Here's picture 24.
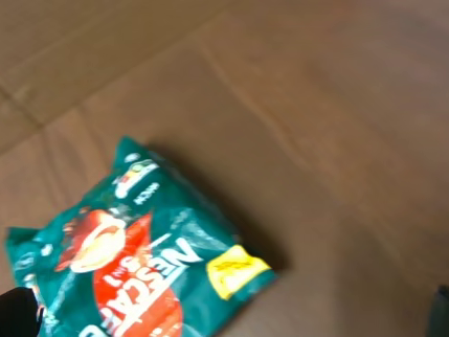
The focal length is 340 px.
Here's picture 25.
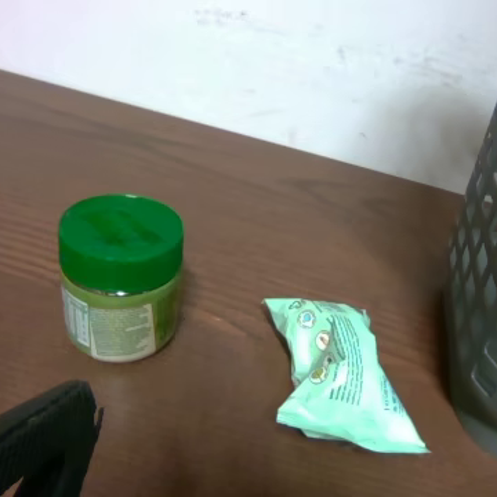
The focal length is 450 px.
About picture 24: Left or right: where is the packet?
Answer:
left
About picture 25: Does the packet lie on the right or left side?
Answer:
right
